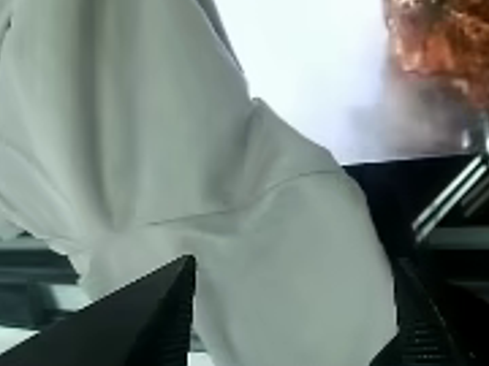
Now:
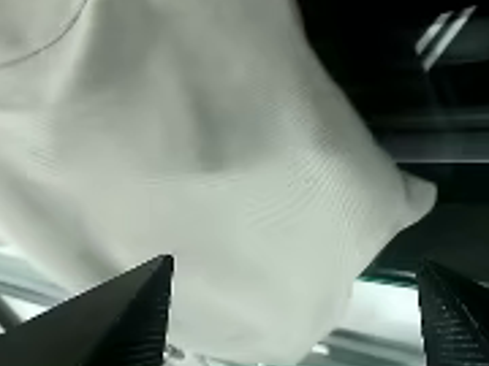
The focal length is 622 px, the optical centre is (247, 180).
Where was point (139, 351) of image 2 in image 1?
on the gripper
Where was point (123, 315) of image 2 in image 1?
on the gripper
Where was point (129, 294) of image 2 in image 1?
on the gripper
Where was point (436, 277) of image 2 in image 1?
on the gripper
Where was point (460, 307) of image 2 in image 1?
on the gripper
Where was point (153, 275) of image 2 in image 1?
on the gripper
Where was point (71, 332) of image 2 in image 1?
on the gripper
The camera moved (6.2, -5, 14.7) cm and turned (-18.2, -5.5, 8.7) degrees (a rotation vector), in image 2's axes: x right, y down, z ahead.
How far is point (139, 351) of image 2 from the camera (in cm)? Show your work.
Same point in image 1: it moves with the camera, so can't triangulate
Depth by eye ~ 14.4 cm
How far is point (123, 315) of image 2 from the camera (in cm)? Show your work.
Same point in image 1: it moves with the camera, so can't triangulate
Depth by eye ~ 13.0 cm
